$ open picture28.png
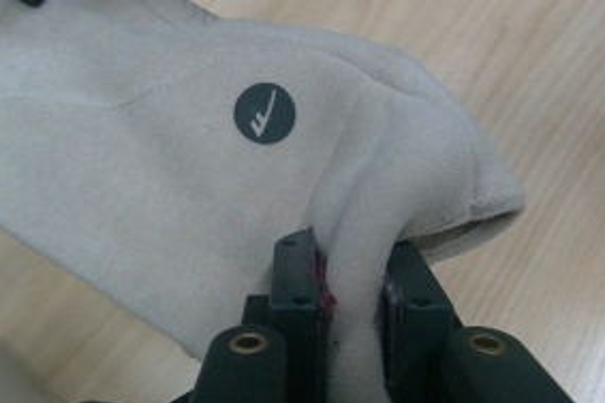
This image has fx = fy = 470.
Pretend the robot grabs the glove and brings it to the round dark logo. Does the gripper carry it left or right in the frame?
right

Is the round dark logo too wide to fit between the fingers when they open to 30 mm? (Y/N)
N

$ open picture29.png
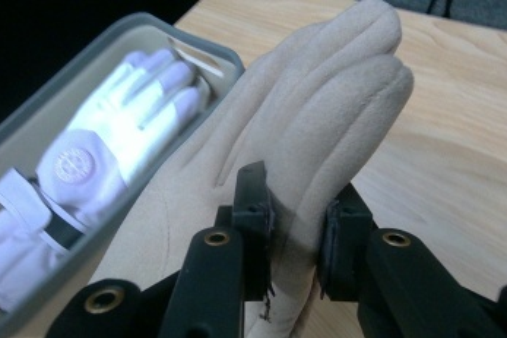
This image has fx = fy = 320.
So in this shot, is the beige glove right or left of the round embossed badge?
right

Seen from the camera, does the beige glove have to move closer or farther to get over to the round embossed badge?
farther

